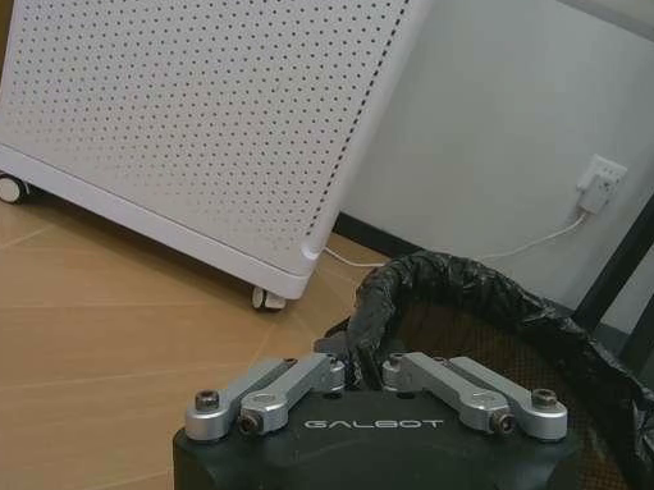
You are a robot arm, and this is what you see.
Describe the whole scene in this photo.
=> A robot gripper marked GALBOT is at the rim of a mesh bin lined with a black plastic bag. Behind it, a white perforated panel on casters stands on a wood-look floor. A white plug with a cable is in an outlet on the pale wall.
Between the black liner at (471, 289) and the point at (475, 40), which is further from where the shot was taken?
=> point at (475, 40)
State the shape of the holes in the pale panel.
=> Small and round
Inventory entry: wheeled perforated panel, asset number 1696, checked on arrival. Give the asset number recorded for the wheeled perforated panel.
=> The asset number is 1696.
